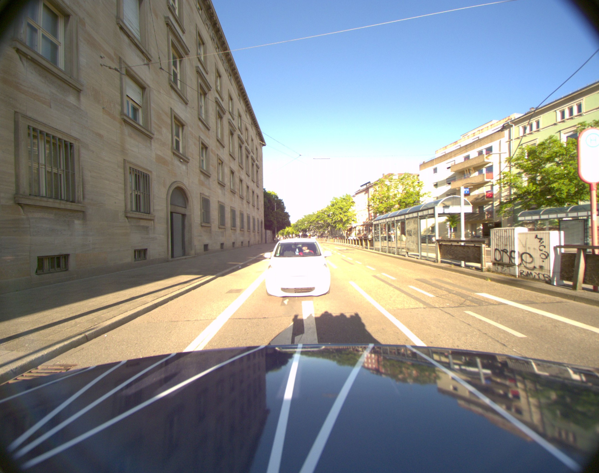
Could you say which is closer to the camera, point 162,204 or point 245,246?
point 162,204

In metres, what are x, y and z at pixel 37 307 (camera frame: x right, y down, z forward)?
(-6.09, 1.58, 4.87)

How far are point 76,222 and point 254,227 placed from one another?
83.4ft

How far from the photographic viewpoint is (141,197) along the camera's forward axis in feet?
33.3

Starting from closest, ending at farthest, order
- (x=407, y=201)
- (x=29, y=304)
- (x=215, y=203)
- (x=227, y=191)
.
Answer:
(x=29, y=304) → (x=215, y=203) → (x=227, y=191) → (x=407, y=201)

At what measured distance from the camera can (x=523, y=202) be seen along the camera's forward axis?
26.9m

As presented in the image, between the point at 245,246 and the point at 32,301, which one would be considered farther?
the point at 245,246

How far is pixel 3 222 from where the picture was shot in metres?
5.27

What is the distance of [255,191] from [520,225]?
36804mm

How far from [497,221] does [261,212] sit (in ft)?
119

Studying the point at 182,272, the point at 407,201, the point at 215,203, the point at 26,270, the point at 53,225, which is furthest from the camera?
the point at 407,201

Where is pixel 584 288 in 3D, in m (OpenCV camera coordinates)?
(6.20, 1.09, 4.59)

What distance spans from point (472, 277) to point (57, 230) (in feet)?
43.6

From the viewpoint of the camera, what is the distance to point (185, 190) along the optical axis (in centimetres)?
1341

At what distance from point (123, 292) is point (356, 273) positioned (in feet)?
26.4

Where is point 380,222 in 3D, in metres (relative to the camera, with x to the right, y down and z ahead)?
(6.12, -1.26, 16.23)

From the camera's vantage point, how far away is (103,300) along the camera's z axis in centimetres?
537

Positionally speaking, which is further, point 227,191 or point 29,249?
point 227,191

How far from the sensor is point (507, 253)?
6.27m

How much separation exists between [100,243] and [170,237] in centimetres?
421

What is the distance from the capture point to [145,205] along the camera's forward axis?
10.1 m

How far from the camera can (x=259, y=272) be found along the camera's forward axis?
10.1 metres

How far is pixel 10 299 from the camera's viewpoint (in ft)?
17.3
